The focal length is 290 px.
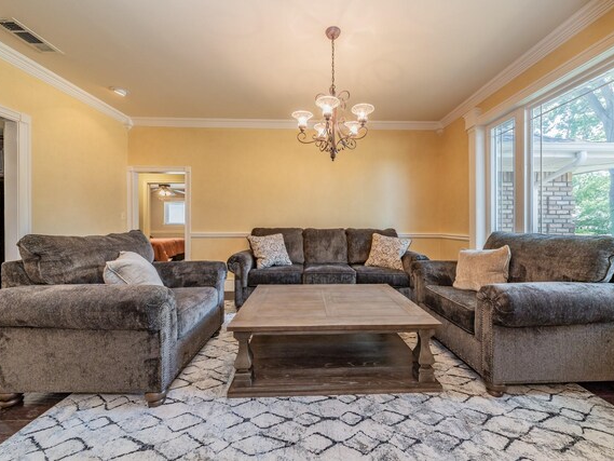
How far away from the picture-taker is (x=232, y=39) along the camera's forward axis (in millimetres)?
2463

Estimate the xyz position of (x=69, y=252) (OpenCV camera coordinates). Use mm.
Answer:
(-1614, 147, 2026)

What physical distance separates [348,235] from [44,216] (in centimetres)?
358

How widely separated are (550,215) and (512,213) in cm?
50

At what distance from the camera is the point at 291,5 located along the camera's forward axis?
2.08 meters

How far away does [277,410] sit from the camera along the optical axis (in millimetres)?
1620

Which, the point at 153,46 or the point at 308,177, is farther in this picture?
the point at 308,177

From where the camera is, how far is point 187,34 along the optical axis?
241cm

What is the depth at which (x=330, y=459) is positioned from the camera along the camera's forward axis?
1.27 metres

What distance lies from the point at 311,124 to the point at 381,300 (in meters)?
3.18

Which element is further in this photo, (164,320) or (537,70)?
(537,70)

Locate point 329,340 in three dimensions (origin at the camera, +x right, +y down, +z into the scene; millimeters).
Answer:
(176, 840, 2227)

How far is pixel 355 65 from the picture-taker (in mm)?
2847

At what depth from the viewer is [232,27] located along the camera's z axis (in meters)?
2.32

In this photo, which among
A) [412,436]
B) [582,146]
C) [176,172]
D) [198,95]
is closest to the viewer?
[412,436]

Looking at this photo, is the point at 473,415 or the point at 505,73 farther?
the point at 505,73

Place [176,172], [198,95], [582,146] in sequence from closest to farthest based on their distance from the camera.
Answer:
[582,146]
[198,95]
[176,172]

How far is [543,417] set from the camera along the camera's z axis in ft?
5.04

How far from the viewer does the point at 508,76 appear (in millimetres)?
2948

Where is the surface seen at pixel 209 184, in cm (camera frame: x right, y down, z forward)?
(-149, -72, 454)

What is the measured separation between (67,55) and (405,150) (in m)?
4.23

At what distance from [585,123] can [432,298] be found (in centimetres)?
189

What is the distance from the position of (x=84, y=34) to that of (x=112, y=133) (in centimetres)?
196
